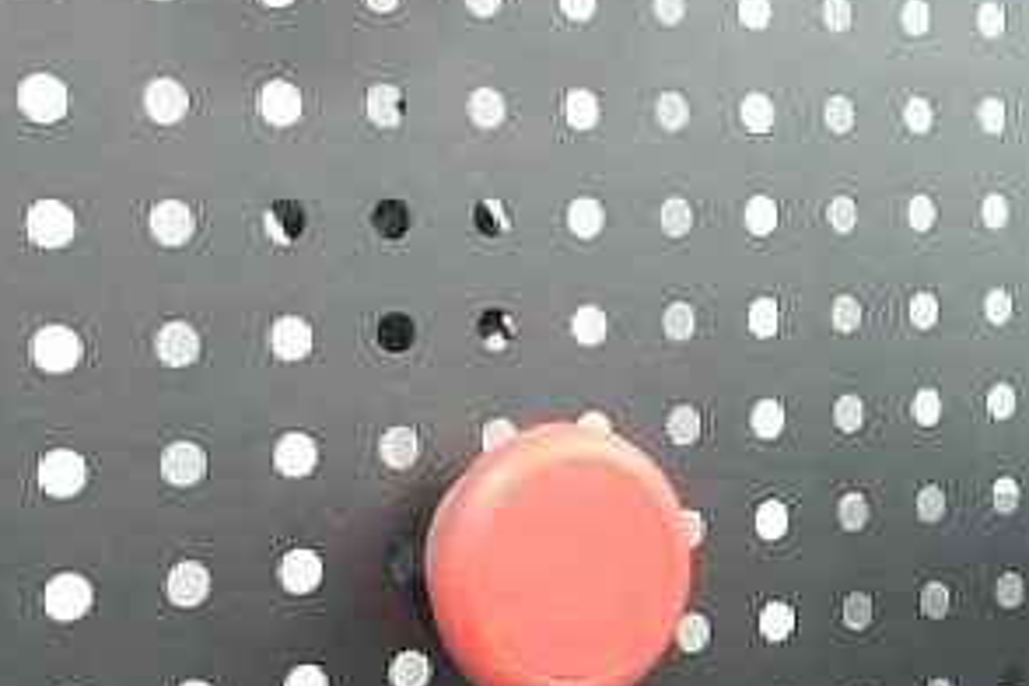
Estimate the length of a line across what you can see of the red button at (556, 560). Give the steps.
Physical size ~ 3.7 cm
Edges: (428, 560), (691, 560)
Apparent size = 691 - 428 = 263 px
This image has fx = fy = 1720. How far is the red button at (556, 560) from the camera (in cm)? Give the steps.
Depth = focal length * physical size / apparent size = 1720 * 3.7 / 263 = 24.2 cm
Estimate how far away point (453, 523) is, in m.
0.227
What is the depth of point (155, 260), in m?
0.223
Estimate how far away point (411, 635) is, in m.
0.240
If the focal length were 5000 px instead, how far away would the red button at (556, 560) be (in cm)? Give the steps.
Depth = focal length * physical size / apparent size = 5000 * 3.7 / 263 = 70.3 cm
